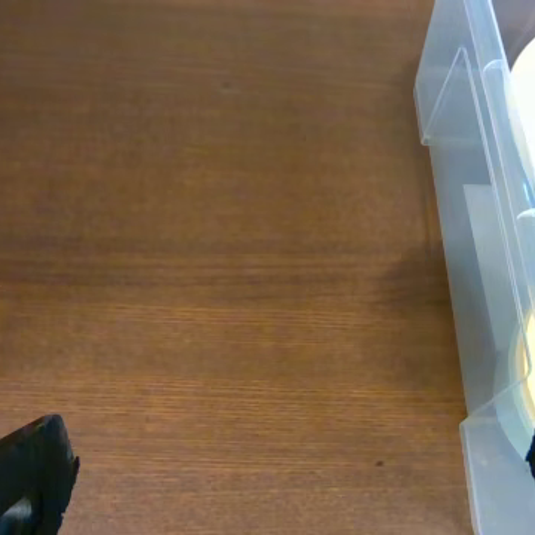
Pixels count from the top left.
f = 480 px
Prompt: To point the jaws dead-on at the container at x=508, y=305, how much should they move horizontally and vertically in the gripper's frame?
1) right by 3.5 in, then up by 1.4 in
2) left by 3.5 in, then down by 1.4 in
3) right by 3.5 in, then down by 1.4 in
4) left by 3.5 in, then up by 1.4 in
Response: 3)

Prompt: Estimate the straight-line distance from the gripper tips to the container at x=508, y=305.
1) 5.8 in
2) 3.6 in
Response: 1)

